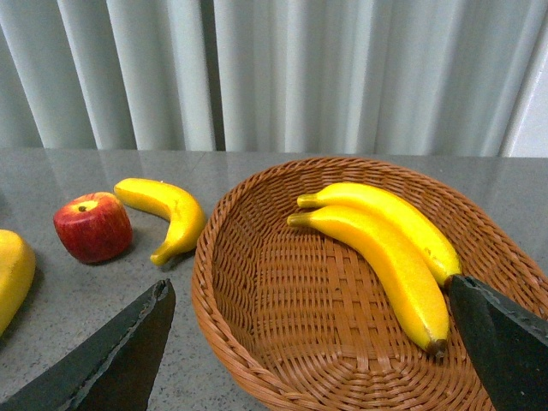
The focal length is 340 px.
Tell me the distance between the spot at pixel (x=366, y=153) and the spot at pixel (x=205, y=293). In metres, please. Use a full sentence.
The real-world distance between the spot at pixel (x=366, y=153) and the spot at pixel (x=205, y=293) is approximately 0.519 m.
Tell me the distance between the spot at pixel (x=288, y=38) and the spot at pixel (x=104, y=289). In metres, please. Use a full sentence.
The real-world distance between the spot at pixel (x=288, y=38) and the spot at pixel (x=104, y=289) is approximately 0.463 m.
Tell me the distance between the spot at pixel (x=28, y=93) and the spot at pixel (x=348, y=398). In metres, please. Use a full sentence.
The real-world distance between the spot at pixel (x=28, y=93) and the spot at pixel (x=348, y=398) is approximately 0.721 m.
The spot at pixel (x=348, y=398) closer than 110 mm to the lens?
No
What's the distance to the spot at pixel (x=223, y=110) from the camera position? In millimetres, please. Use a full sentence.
From the lens, the spot at pixel (x=223, y=110) is about 624 mm away.
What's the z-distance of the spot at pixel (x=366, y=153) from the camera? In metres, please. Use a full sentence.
Looking through the camera, the spot at pixel (x=366, y=153) is about 0.664 m away.
